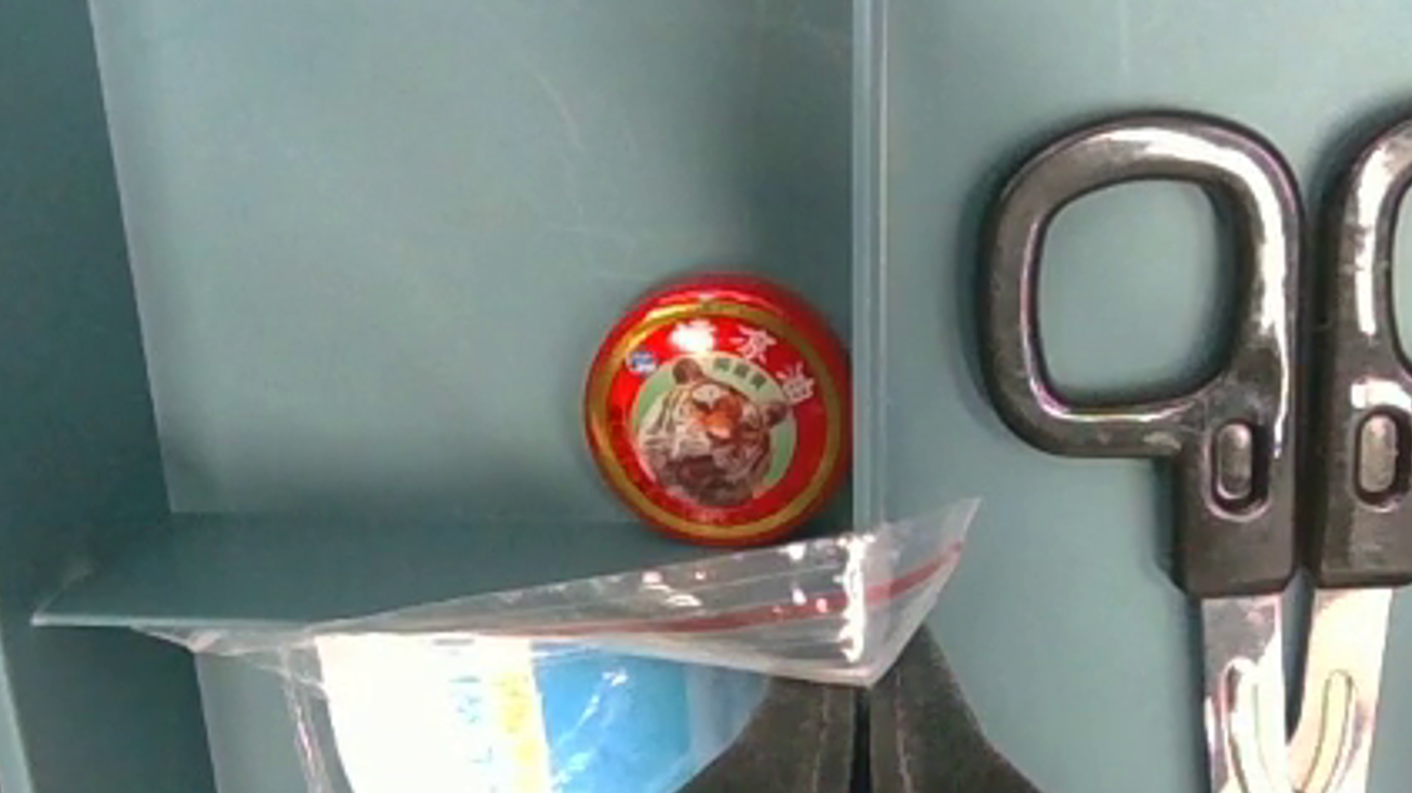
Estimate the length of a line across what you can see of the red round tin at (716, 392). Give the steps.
Physical span: about 2.5 cm
Edges: (716, 279), (716, 543)
Apparent span = 543 - 279 = 264 px
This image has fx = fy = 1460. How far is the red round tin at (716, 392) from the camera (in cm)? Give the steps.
Depth = focal length * physical span / apparent span = 1460 * 2.5 / 264 = 13.8 cm
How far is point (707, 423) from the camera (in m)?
0.135
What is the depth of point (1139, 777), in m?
0.156
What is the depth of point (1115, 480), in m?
0.144
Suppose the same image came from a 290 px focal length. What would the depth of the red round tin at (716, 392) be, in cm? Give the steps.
Depth = focal length * physical span / apparent span = 290 * 2.5 / 264 = 2.7 cm
